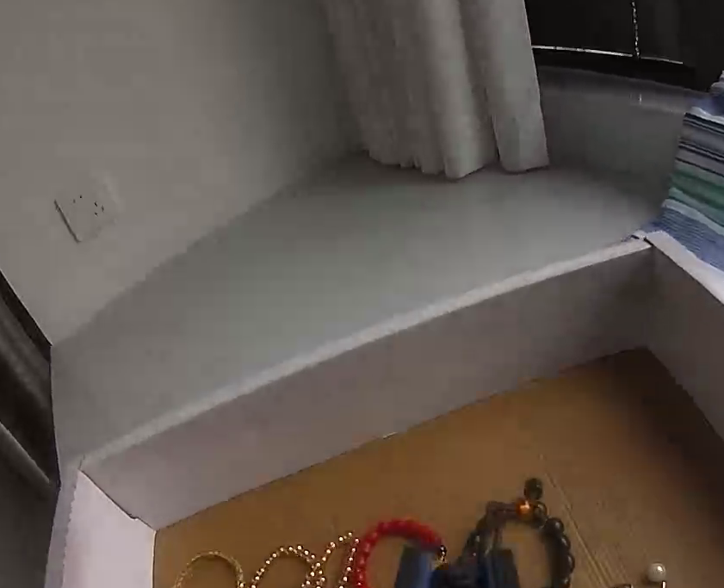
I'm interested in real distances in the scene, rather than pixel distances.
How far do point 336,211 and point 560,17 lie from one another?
0.430 metres

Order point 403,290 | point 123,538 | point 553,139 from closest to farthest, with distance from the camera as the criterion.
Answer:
point 123,538 < point 403,290 < point 553,139

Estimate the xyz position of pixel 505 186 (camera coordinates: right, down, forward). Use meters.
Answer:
(0.171, -0.138, 0.633)

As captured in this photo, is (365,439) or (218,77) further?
(218,77)

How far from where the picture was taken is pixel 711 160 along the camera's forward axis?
439 millimetres

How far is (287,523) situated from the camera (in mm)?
317

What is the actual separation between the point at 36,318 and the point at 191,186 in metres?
0.318

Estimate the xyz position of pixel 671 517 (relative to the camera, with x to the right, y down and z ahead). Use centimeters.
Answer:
(17.1, 12.0, 23.7)

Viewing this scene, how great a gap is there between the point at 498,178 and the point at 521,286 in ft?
1.263

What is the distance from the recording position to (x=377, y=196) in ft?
2.337

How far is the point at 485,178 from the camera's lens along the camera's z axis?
0.666 meters

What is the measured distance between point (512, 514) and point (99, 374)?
529mm

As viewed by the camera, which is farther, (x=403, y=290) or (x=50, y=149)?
(x=50, y=149)

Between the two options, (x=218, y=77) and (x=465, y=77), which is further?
(x=218, y=77)

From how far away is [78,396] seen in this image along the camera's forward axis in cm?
57.8

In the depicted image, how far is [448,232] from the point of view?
0.579 meters

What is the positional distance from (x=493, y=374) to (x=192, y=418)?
0.658 ft

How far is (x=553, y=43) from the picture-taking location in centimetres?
69.8

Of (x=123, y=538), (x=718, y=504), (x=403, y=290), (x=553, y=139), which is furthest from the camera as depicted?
(x=553, y=139)

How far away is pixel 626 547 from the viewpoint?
0.234 meters

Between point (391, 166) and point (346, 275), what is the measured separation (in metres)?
0.292

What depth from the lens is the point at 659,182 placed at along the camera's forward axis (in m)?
0.534

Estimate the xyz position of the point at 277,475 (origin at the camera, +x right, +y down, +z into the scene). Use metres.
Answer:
(-0.061, 0.122, 0.346)
